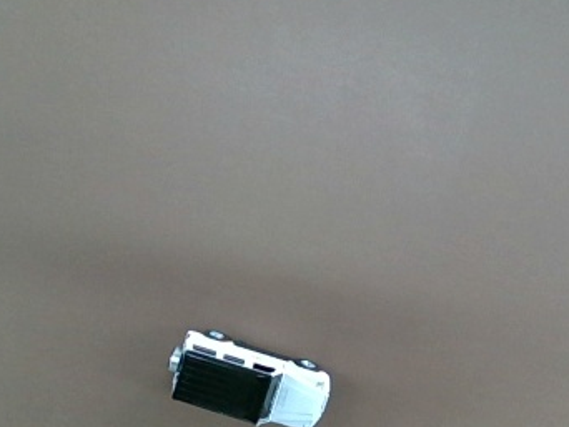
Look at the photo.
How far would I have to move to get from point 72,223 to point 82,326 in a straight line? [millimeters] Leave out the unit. 90
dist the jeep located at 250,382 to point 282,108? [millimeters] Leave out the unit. 222
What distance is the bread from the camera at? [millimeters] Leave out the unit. Bread not found
